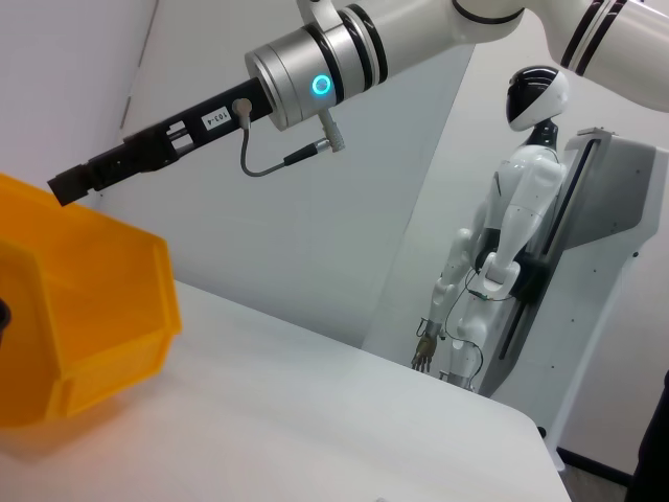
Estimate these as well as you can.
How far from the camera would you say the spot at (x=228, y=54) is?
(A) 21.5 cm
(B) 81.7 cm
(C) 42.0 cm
(B)
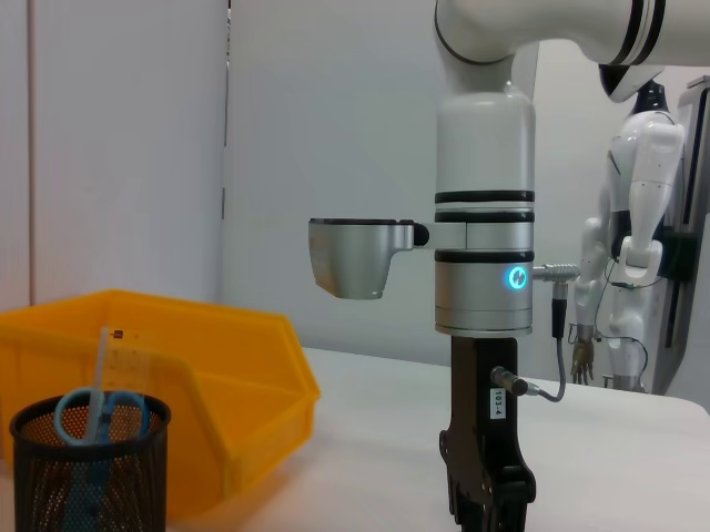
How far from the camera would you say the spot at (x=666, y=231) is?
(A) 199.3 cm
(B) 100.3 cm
(A)
